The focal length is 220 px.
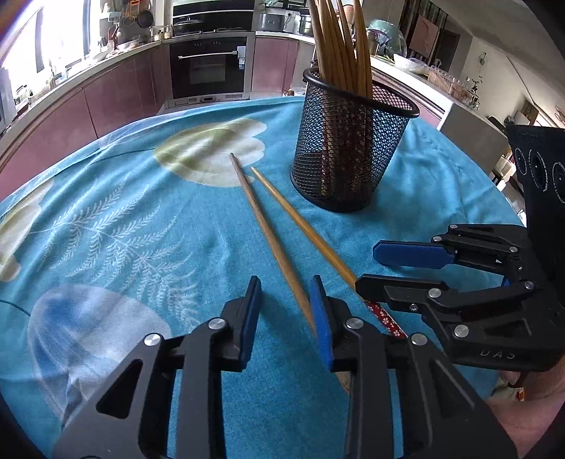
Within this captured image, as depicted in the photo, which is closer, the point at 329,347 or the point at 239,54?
the point at 329,347

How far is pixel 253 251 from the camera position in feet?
0.479

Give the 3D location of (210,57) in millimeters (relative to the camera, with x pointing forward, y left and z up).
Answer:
(1533, 715, 1664)

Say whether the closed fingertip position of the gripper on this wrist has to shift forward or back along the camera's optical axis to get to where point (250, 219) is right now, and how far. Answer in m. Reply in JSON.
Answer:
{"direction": "forward", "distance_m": 0.031}

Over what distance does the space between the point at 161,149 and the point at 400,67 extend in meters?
1.061

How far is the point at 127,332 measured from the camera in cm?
9.6

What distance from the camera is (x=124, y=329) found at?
97mm

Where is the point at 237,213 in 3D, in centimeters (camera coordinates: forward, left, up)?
(16.3, 3.6, 1.2)

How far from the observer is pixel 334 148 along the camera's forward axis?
0.141 metres

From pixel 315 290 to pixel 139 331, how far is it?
10.9 cm

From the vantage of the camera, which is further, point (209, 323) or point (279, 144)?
point (279, 144)

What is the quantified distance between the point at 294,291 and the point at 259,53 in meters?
2.319

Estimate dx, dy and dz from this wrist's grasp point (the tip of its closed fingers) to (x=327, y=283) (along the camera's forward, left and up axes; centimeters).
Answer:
(0.7, -2.8, -0.1)

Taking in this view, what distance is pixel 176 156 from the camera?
0.194 m

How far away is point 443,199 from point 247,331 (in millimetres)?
267

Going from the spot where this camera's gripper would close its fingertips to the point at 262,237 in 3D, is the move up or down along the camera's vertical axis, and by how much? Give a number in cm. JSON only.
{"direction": "up", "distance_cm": 2.9}

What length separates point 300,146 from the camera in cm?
16.8

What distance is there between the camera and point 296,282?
5.26 inches

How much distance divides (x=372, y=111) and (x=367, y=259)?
103 millimetres

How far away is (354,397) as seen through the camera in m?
0.048

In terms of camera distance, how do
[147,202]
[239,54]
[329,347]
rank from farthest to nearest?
[239,54] → [147,202] → [329,347]

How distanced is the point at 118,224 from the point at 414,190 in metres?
0.297

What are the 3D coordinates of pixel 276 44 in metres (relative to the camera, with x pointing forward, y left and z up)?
(1.561, 0.078, 1.808)

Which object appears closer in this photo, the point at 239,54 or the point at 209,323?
the point at 209,323

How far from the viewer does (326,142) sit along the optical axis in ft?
0.462

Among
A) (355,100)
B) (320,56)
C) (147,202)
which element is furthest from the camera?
(147,202)

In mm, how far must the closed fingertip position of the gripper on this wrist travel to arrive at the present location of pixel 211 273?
47
